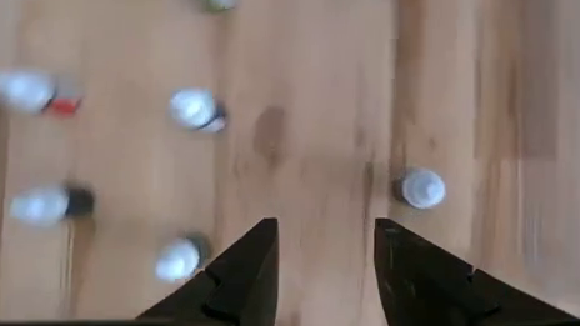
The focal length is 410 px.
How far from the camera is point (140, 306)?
0.225 m

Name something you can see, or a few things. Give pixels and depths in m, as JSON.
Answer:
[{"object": "white-capped bottle", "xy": [423, 186], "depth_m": 0.176}]

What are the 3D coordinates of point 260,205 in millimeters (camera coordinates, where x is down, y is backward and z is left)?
(23, -222, 16)

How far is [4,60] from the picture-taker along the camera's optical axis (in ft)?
0.790

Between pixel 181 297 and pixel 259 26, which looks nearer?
pixel 181 297

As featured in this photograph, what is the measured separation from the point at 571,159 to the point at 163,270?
21.2cm

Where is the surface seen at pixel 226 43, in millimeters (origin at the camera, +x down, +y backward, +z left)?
(-68, -229, 36)

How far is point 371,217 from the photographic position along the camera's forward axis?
217 mm

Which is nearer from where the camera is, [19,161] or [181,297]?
[181,297]

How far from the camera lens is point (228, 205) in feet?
0.735

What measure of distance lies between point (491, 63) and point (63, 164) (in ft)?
0.807

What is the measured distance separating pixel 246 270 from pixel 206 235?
15.6cm

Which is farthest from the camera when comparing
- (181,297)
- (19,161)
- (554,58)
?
(19,161)

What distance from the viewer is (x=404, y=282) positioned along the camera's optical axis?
0.270 ft

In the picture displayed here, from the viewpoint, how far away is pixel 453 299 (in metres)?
0.064

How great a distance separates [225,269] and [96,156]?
188 mm

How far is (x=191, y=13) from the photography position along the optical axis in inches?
9.14

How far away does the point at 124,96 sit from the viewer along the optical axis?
0.233 meters
